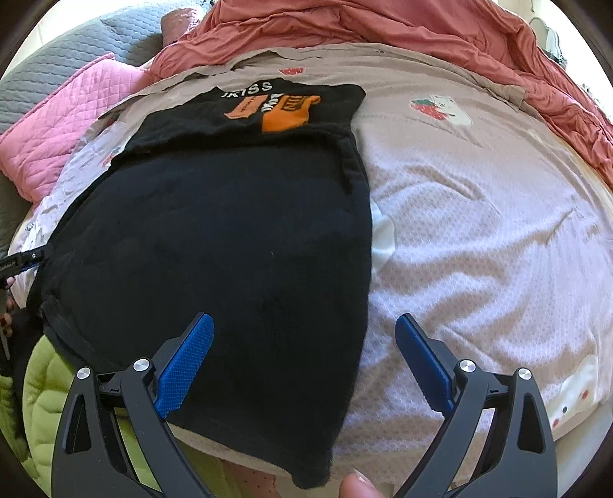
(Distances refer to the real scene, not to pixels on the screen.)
how far away is the spot at (365, 260) from the spot at (374, 387)
No need to be exact. Don't use digits.
Seventy millimetres.
Which is more close to camera, the spot at (436, 172) or the spot at (200, 393)?
The spot at (200, 393).
From the camera, how far is the spot at (292, 387)? No need to be exact. Don't use digits.
One hundred four millimetres.
What is the depth value of the spot at (130, 244)? No need to be exact. Don't use digits.
One hundred sixty-eight millimetres.
47 millimetres — is the spot at (374, 387) closer than that to the camera? Return a boolean.
False
